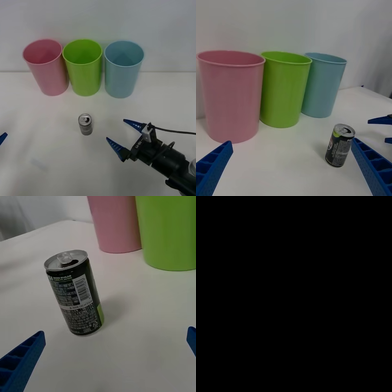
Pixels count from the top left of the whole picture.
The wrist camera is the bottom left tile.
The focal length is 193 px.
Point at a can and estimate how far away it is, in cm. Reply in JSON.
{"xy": [76, 291], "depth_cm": 22.1}
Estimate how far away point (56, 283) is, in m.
0.22
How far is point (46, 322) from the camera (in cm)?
29.7
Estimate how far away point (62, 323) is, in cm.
28.7
